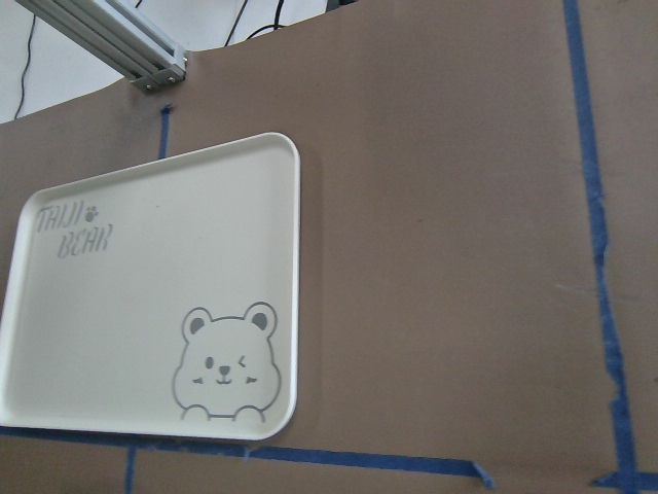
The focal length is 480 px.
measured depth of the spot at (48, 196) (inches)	22.5
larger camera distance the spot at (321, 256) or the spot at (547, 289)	spot at (321, 256)
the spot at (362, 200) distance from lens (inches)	15.8
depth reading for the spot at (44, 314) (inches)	20.9
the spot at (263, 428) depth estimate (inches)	15.2
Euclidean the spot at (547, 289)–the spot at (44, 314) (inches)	20.2
